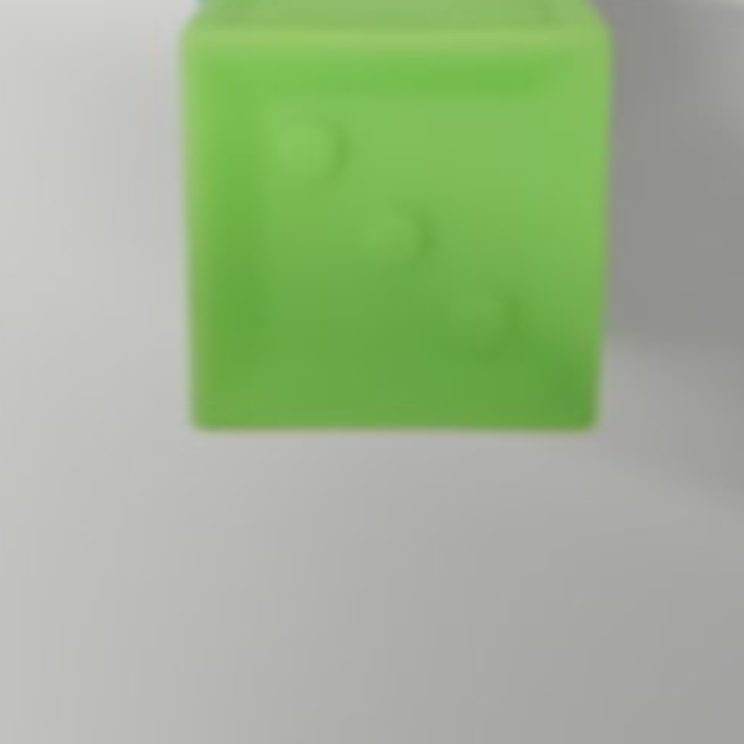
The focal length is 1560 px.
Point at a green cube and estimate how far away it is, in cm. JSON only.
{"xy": [393, 131], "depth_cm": 19.1}
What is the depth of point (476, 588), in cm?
32.6
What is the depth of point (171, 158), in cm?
30.0
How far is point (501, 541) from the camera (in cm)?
32.3
